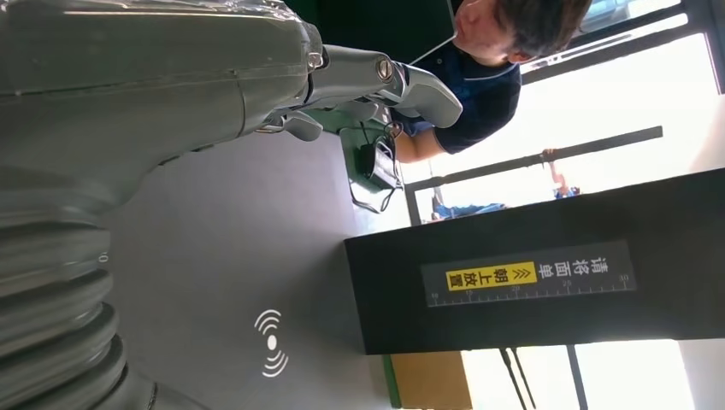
Along the camera's viewing axis, the point at x=656, y=225 is 12.0 in out.
The distance between the lens and the point at x=674, y=246 is 11.8 in.
The estimated depth of the point at x=615, y=207 from the camera is 12.5 in.
From the lens, the point at x=615, y=297 is about 12.5 in away.
The depth of the point at x=668, y=331 is 11.9 in.
The point at x=653, y=327 appears at a camera distance of 12.1 in.
The distance between the lens and the point at x=692, y=239 is 11.6 in.
The distance separating the point at x=615, y=207 and the point at x=615, y=297 is roughly 3.1 in.
